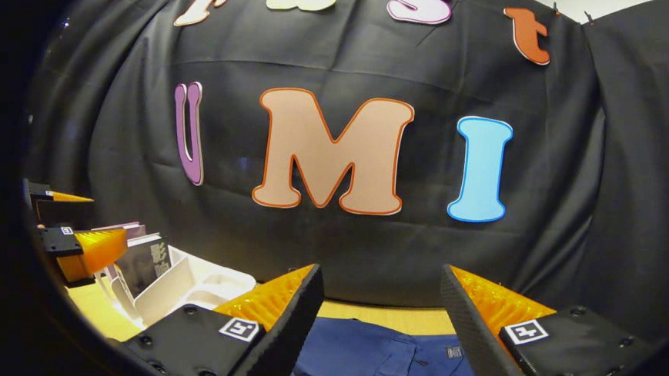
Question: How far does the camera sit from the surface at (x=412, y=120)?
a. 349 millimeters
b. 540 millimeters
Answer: b

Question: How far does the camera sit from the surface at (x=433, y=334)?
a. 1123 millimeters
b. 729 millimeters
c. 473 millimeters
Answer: c

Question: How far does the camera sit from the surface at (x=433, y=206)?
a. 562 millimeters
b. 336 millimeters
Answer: a

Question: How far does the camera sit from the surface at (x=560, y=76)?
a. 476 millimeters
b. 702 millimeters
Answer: a

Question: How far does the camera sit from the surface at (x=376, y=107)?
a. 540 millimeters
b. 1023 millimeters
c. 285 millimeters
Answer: a

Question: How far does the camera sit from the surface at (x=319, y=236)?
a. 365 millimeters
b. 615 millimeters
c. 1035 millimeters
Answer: b

